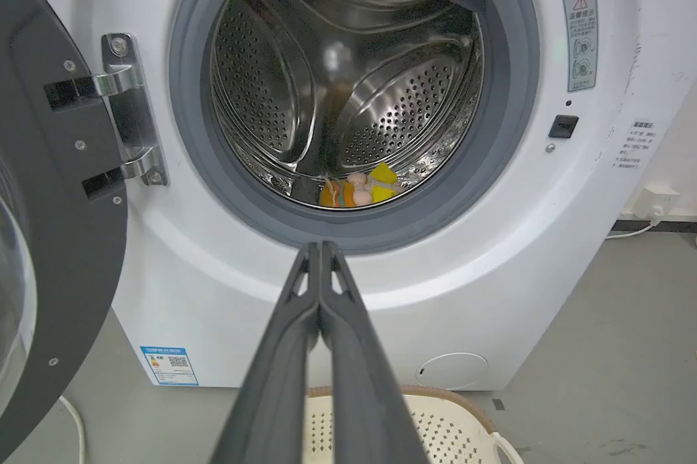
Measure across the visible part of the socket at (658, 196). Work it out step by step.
True size: about 10.8 cm
Opposite edges: (646, 218), (665, 185)
Size in the image = sqrt((665 - 646)^2 + (218 - 185)^2) = 38 px
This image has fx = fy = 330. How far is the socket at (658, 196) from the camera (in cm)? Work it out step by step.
Distance from the camera = focal length * true size / size in the image = 330 * 10.8 / 38 = 93.8 cm
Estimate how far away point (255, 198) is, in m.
0.388
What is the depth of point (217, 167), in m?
0.342
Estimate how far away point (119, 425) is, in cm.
53.0
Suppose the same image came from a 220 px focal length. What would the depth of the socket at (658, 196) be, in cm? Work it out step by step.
Distance from the camera = focal length * true size / size in the image = 220 * 10.8 / 38 = 62.5 cm
